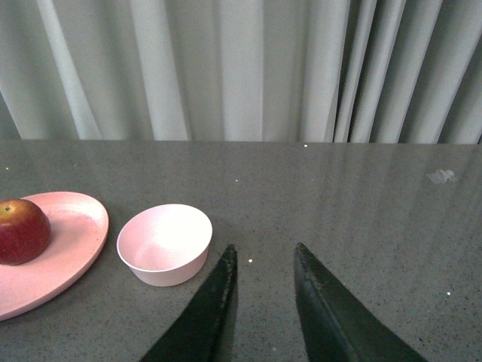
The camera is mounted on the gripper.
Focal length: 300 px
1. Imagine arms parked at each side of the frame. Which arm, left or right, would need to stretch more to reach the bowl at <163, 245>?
Right.
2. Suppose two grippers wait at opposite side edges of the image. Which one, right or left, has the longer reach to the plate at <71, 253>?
Right.
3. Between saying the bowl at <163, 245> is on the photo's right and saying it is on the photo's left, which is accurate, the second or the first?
The second.
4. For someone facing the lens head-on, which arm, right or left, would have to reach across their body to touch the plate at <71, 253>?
Left.
